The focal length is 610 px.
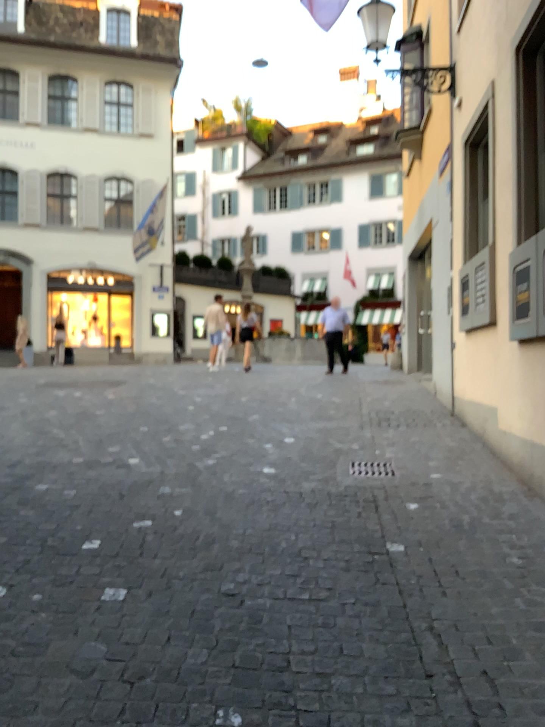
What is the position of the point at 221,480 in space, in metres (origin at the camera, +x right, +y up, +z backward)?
(-0.37, -0.91, -4.48)

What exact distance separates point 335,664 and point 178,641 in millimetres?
613

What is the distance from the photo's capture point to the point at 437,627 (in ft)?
8.48

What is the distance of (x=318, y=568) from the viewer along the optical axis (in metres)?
3.12

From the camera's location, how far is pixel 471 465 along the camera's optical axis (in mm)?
4984

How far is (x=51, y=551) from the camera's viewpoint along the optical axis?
126 inches

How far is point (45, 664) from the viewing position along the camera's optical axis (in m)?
2.24

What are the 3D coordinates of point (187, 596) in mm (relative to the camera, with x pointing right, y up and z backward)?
(-380, -1088, -2764)

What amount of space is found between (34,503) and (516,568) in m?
2.87

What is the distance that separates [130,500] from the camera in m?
3.98

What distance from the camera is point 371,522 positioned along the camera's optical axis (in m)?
3.80

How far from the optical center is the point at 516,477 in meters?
4.68

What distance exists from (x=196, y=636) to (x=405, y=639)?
0.85m

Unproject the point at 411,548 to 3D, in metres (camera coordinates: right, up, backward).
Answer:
(0.78, -1.08, -3.42)

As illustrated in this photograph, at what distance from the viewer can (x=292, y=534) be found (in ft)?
11.7
